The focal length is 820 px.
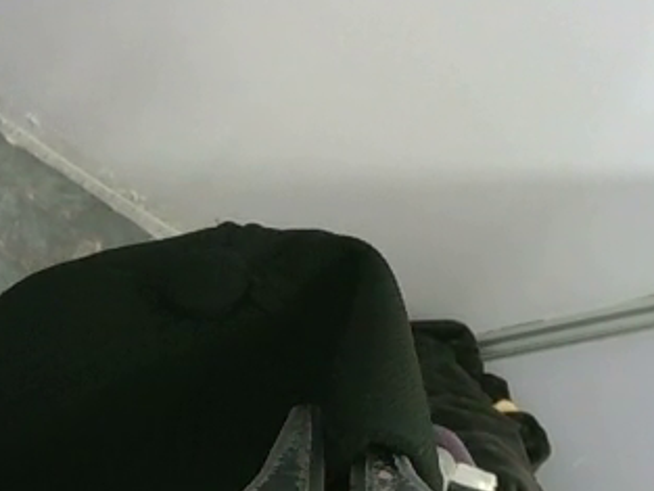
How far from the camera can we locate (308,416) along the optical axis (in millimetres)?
130

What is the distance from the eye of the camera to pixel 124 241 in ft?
2.380

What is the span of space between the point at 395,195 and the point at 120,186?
240mm

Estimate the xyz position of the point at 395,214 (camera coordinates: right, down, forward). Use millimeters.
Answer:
(64, -28, 761)

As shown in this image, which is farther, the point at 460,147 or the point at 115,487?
the point at 460,147

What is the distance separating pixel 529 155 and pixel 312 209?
7.86 inches

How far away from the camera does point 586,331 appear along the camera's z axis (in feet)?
3.171

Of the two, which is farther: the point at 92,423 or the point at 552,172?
the point at 552,172

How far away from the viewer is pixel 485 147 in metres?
0.671

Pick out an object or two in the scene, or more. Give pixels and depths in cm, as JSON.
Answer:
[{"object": "black cap", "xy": [153, 381], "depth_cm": 18.5}]

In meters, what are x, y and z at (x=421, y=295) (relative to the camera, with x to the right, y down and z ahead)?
(0.106, 0.057, 0.919)

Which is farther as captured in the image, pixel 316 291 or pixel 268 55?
pixel 268 55

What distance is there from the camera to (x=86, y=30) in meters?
0.560

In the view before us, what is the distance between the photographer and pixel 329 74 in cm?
59.4

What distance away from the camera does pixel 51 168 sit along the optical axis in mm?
671

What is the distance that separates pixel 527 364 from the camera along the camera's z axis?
39.65 inches

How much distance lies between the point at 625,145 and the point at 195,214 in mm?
380

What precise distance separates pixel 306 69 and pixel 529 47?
0.512 ft
